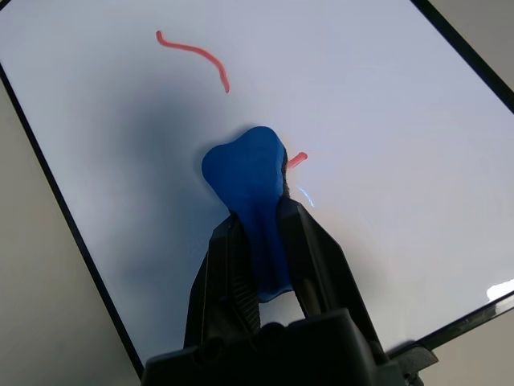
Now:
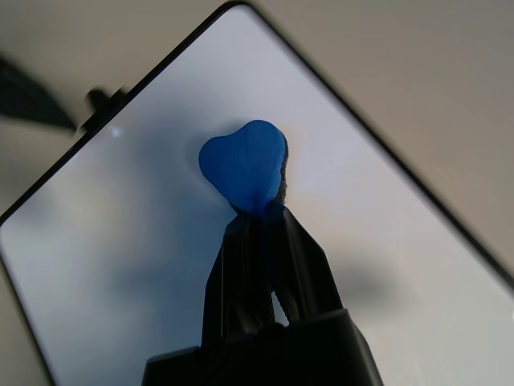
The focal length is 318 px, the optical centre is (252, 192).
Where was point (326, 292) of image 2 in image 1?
on the gripper
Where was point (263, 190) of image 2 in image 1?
moved
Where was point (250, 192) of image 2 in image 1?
moved
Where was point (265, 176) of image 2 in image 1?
moved
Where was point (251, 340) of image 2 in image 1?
on the gripper
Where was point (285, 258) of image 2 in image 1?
on the gripper
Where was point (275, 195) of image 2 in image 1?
on the gripper
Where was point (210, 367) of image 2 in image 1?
on the gripper
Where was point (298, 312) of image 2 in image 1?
on the gripper
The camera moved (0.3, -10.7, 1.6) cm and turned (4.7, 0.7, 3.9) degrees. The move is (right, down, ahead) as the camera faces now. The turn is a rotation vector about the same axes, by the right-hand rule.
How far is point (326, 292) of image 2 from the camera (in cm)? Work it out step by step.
Same point in image 1: it moves with the camera, so can't triangulate
Depth by eye: about 7.9 cm
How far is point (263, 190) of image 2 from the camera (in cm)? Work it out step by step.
Same point in image 1: it moved, so can't triangulate
Depth by eye: about 12.8 cm
